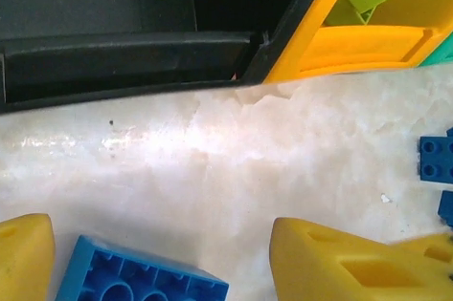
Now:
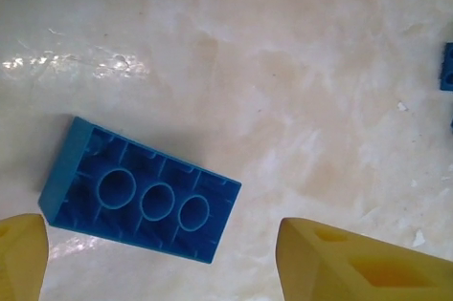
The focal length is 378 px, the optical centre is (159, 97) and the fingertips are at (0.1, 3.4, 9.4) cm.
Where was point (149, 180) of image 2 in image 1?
[145, 289]
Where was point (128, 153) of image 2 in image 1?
[126, 267]
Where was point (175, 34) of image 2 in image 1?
[171, 152]
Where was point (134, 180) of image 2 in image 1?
[132, 292]
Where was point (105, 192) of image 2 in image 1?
out of view
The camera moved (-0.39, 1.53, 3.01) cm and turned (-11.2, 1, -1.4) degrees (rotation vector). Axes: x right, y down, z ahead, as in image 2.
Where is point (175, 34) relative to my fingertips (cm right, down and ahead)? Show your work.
Same point in image 1: (171, 152)
Lens distortion: small
With the camera's turn undone = (171, 152) rotated by (11.2, -1, 1.4) degrees = (164, 78)
Shift in y = 78 - 34 = 44 px
Pixels from centre = 78 - 97 = -19 px
Depth = (focal length * move down - pixels from centre * move ahead) / shift = (378 * 1.53 - (-19) * 3.01) / 44 = (578.34 - (-57.19)) / 44 = 635.53 / 44 = 14.4 cm
Right of the camera = (x - centre x) * depth / focal length = (175 - 159) * 14.4 / 378 = 0.6 cm
Down from the camera = (y - centre y) * depth / focal length = (34 - 97) * 14.4 / 378 = -2.4 cm
Offset = (right, down, depth) - fingertips = (0.6, -2.4, 14.4) - (0.1, 3.4, 9.4) = (0.5, -5.8, 5.0) cm
If I closed now, would that point be between the fingertips? no
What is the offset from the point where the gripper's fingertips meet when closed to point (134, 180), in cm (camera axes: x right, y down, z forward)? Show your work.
Same point in image 1: (132, 292)
Lens distortion: too large to triangulate
Depth by eye ≈ 12.2 cm
Right of the camera = (x - centre x) * depth / focal length = (134 - 159) * 12.2 / 378 = -0.8 cm
Down from the camera = (y - centre y) * depth / focal length = (180 - 97) * 12.2 / 378 = 2.7 cm
Offset = (right, down, depth) - fingertips = (-0.8, 2.7, 12.2) - (0.1, 3.4, 9.4) = (-0.9, -0.7, 2.8) cm
If I closed now, would that point be between the fingertips? no
